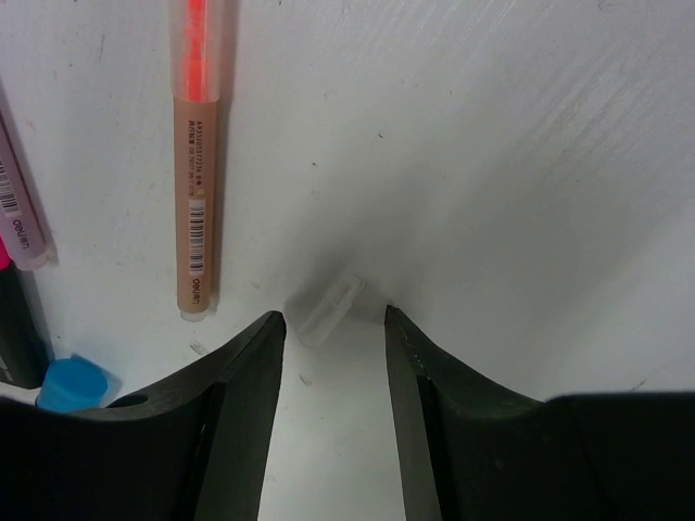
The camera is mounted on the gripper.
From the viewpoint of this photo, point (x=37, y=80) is five inches away.
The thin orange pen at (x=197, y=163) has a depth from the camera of five inches.
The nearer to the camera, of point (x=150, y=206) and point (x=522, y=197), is point (x=522, y=197).
